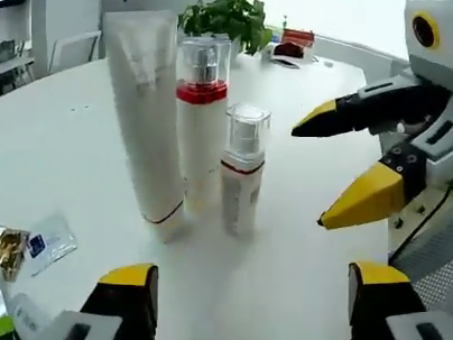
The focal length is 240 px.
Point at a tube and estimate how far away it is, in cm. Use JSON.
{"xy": [140, 38], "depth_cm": 11.1}
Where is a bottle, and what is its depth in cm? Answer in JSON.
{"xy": [242, 162], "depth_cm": 16.9}
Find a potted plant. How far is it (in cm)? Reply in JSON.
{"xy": [232, 16], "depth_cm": 76.1}
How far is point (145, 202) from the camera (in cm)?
17.0
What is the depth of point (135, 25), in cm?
10.4
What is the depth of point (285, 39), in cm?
143.0
